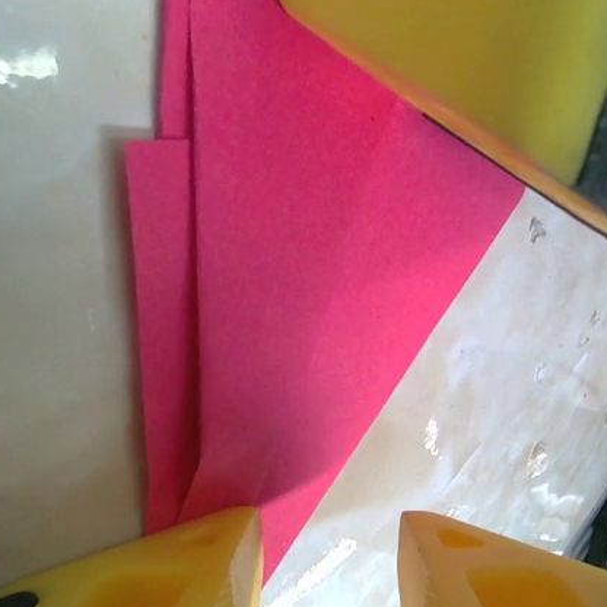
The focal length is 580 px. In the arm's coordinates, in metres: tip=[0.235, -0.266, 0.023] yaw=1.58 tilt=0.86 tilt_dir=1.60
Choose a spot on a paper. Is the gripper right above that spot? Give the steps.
Paper: at (345, 216)
Spot straight below the gripper: (284, 507)
Gap right in the picture ≈ 0.014 m
Gap up in the picture ≈ 0.049 m
Picture right, in the arm's axes = (cos(yaw), sin(yaw)) = (cos(1.58), sin(1.58)) = (-0.009, 1.000)
Picture up, in the arm's axes = (-sin(yaw), cos(yaw)) = (-1.000, -0.009)
Move = gap right × picture right + gap up × picture up = 0.014 × (-0.009, 1.000) + 0.049 × (-1.000, -0.009) = (-0.049, 0.014) m
New position = tip + move = (0.235, -0.266) + (-0.049, 0.014) = (0.186, -0.252) m
Length of the move = √((-0.049)² + 0.014²) = 0.051 m
Lined up (within 0.02 m)? 0.051 ≥ 0.02, so no
